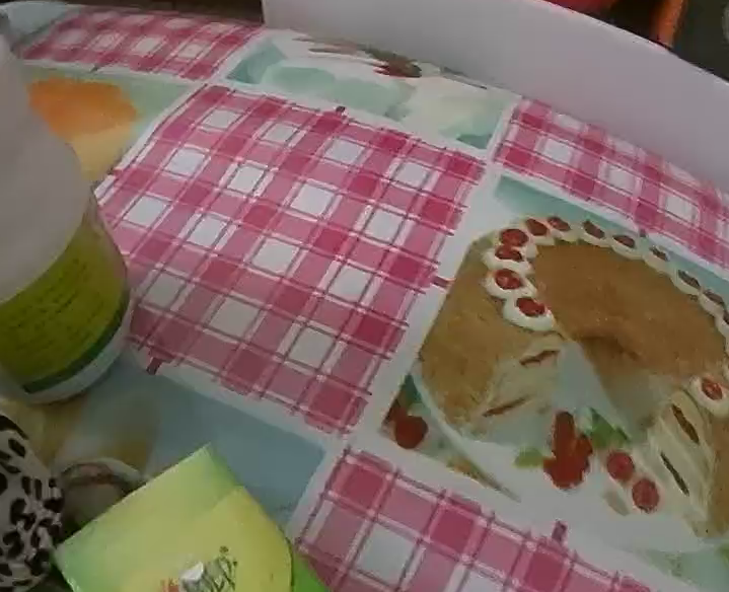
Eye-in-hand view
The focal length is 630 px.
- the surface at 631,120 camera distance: 27.7 centimetres
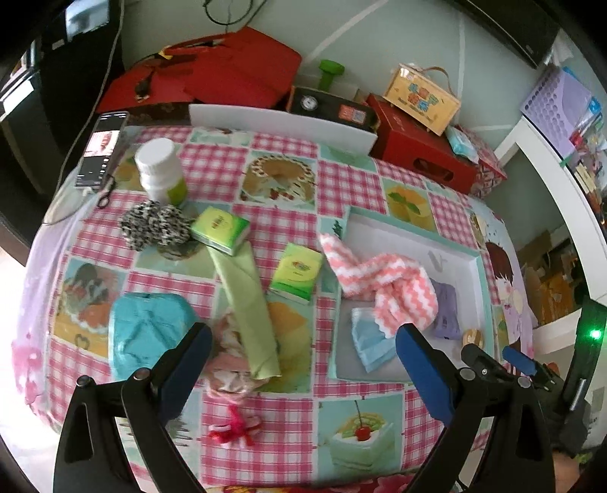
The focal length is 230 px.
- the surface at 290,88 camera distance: 37.8 centimetres
